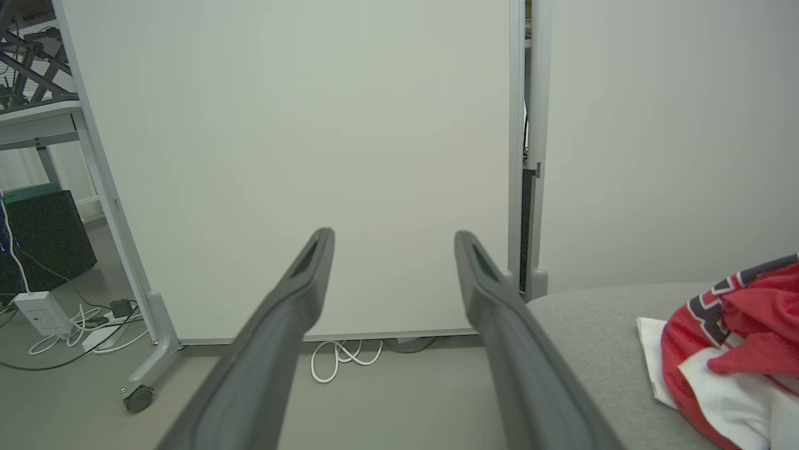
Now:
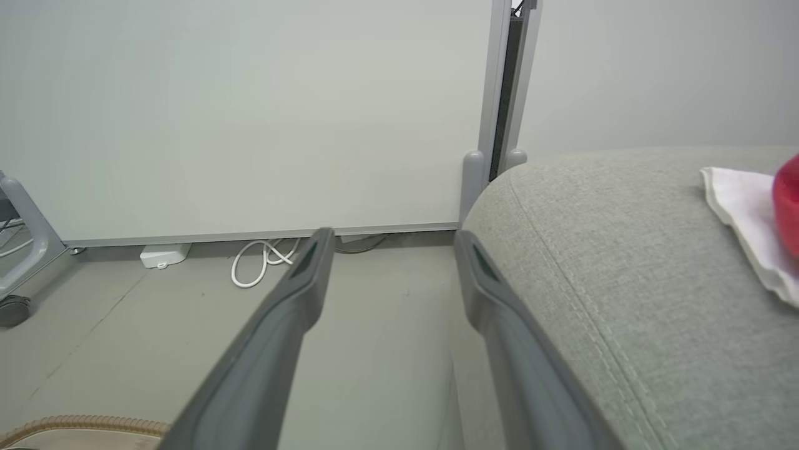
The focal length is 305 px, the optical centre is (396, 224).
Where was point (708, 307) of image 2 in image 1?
[625, 401]
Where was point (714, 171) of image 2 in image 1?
[642, 320]
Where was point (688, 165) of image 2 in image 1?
[639, 310]
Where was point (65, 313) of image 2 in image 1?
[179, 401]
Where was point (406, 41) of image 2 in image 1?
[451, 202]
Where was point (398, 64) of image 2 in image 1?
[446, 216]
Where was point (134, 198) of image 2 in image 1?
[245, 307]
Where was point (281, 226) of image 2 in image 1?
[349, 329]
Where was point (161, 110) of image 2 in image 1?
[279, 247]
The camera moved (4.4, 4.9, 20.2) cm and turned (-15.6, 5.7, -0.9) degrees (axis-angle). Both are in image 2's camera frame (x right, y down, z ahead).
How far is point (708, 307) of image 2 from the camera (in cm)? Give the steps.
In image 1: (625, 401)
Lens distortion: too large to triangulate
Depth by eye ≈ 12.8 cm
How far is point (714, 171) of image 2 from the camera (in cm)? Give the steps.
In image 1: (642, 320)
Lens distortion: too large to triangulate
Depth by eye ≈ 18.4 cm
